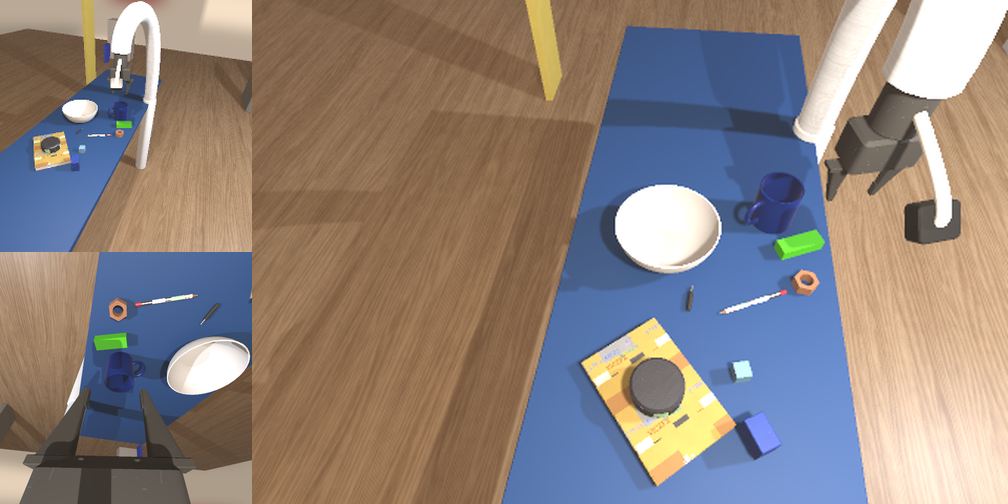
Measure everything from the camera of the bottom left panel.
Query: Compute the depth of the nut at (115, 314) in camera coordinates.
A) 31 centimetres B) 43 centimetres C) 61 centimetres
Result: A
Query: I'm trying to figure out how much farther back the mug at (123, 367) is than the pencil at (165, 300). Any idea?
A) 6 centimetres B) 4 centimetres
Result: A
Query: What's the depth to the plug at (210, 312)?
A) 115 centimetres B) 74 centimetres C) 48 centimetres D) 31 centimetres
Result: D
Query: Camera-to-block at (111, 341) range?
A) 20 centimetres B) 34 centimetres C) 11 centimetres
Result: B
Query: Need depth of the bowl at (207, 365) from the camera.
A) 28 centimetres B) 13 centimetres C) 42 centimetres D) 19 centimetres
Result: C
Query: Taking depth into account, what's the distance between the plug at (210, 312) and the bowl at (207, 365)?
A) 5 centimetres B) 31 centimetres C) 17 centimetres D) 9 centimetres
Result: C
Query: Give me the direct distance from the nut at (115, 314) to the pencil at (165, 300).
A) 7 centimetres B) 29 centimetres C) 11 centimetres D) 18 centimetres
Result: C
